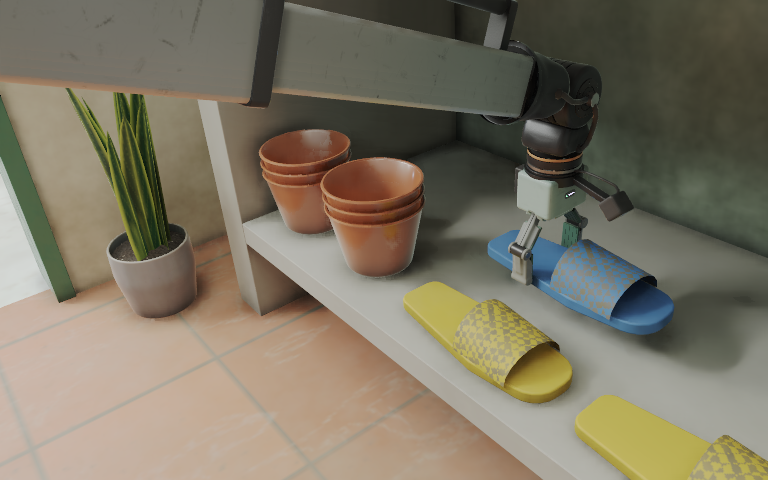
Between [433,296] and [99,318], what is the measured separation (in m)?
0.72

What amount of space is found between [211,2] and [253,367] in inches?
31.60

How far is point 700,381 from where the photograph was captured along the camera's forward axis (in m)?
0.73

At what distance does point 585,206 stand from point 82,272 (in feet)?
3.20

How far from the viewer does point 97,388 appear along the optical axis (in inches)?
42.54

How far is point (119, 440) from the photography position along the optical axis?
97.9 centimetres

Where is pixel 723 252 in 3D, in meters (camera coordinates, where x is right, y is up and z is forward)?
(0.488, -0.018, 0.942)

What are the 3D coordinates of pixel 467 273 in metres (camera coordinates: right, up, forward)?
(0.120, -0.048, 0.941)

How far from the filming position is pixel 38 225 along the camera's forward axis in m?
1.22

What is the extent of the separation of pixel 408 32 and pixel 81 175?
3.100 feet

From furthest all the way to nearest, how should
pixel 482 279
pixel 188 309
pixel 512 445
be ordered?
pixel 188 309, pixel 482 279, pixel 512 445

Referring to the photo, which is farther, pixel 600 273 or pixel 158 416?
pixel 158 416

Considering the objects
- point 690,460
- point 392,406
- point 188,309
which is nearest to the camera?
point 690,460

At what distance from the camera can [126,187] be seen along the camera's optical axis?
112.1 cm

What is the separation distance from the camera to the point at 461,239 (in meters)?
1.02

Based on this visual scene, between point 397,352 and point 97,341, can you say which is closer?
point 397,352

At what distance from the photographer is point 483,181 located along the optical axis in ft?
3.90

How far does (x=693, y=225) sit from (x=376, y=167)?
49.3 centimetres

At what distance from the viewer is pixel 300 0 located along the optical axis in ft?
3.38

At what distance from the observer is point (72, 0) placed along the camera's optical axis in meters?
0.34

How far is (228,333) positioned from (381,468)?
420mm

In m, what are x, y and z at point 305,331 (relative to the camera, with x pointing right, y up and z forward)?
(-0.140, -0.163, 1.172)

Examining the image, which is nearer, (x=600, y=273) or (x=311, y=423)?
(x=600, y=273)
